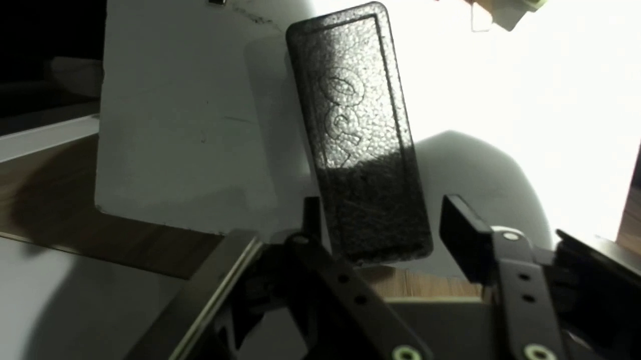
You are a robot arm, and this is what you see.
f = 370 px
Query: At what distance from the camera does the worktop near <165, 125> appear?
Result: 0.226m
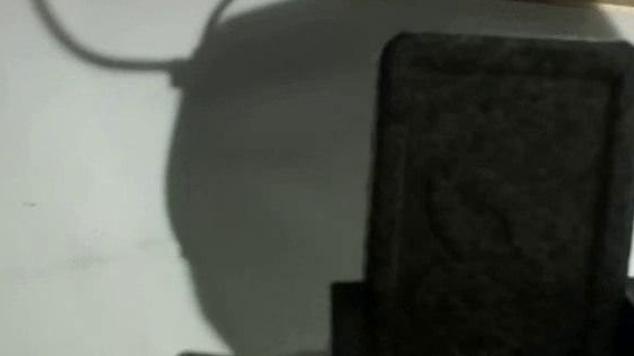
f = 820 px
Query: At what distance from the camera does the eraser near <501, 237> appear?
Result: 0.151m
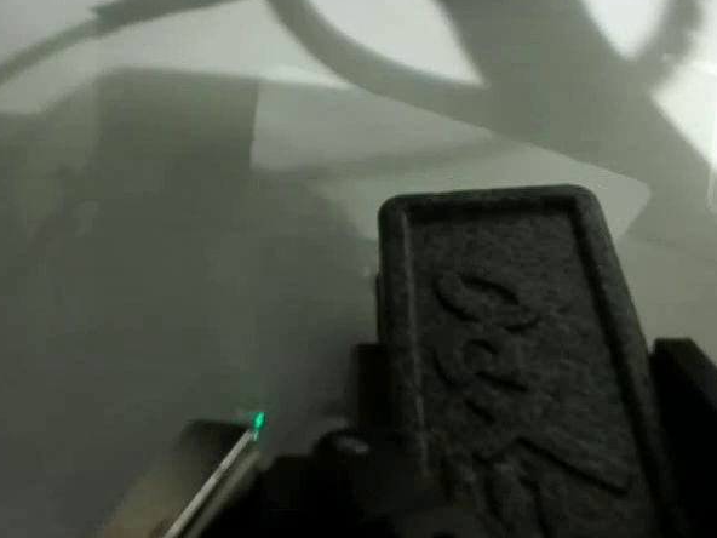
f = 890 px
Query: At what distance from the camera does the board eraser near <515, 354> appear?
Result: 0.158m
